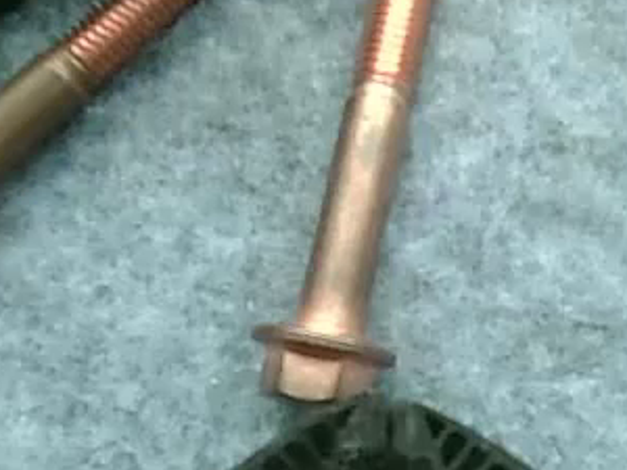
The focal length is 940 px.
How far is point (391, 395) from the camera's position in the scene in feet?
0.452

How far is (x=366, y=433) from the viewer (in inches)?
4.48

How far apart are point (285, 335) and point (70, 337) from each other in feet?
0.127

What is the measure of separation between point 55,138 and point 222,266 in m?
0.034

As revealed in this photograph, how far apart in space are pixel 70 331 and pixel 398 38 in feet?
0.216

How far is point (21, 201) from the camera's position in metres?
0.154

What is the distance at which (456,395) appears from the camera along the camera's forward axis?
0.136 meters

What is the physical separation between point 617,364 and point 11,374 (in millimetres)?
90

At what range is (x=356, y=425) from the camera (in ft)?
0.376

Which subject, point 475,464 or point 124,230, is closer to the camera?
point 475,464

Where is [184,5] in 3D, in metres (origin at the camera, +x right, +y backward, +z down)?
(-0.020, -0.152, -0.036)

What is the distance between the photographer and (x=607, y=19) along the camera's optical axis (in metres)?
0.141

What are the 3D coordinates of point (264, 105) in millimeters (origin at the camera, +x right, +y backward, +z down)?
(-7, -149, -20)

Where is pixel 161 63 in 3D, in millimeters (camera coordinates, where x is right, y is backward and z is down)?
(-23, -154, -27)

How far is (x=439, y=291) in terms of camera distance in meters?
0.139

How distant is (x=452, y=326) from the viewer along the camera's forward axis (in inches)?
5.42

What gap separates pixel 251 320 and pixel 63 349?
1.12 inches

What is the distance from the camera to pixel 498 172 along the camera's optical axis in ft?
0.460

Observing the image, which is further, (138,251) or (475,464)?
(138,251)
